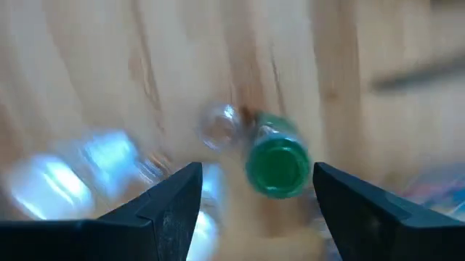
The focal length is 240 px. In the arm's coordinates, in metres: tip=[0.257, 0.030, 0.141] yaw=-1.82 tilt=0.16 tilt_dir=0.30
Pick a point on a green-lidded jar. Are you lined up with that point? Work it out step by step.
Green-lidded jar: at (277, 166)
Where the gripper would land: (259, 144)
Offset right in the image ≈ 0.012 m
Offset up in the image ≈ -0.014 m
Image right, in the arm's axes = (cos(yaw), sin(yaw)) = (cos(-1.82), sin(-1.82)) = (-0.247, -0.969)
Image up, in the arm's axes = (-sin(yaw), cos(yaw)) = (0.969, -0.247)
Move = offset right × image right + offset up × image up = 0.012 × (-0.247, -0.969) + (-0.014) × (0.969, -0.247) = (-0.017, -0.008) m
Goal = tip + move = (0.257, 0.030) + (-0.017, -0.008) = (0.240, 0.022) m
Distance to move = √((-0.017)² + (-0.008)²) = 0.019 m
Lined up (within 0.02 m)? 0.019 < 0.02, so yes
